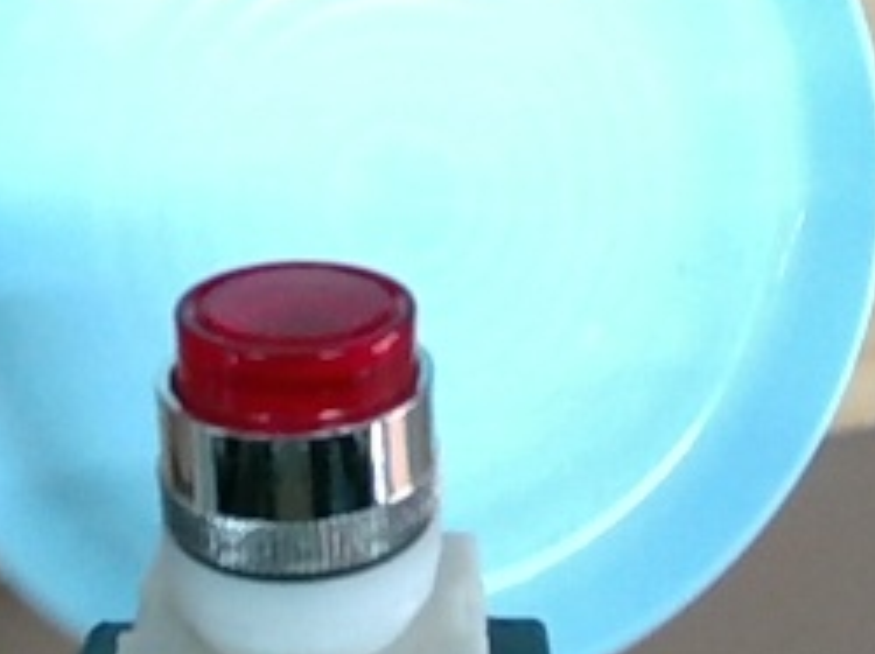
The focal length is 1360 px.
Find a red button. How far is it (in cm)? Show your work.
Location: (288, 347)
Edge pixels: (176, 349), (414, 349)
Span in pixels = 414 - 176 = 238 px
Physical span ~ 2.3 cm
Distance = focal length * physical span / span in pixels = 1360 * 2.3 / 238 = 13.1 cm
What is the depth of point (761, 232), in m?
0.288
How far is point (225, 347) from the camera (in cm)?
12.8
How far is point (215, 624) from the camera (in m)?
0.133
